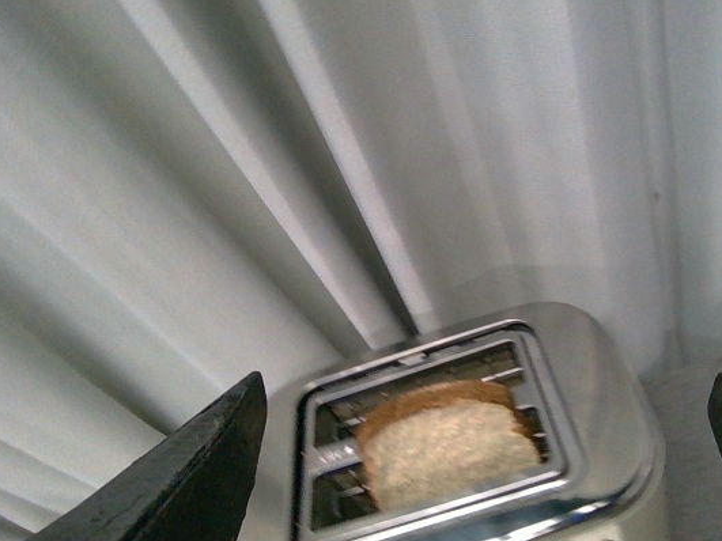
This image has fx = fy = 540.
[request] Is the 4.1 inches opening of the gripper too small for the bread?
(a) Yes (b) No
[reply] b
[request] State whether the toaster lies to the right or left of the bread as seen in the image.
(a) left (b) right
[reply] b
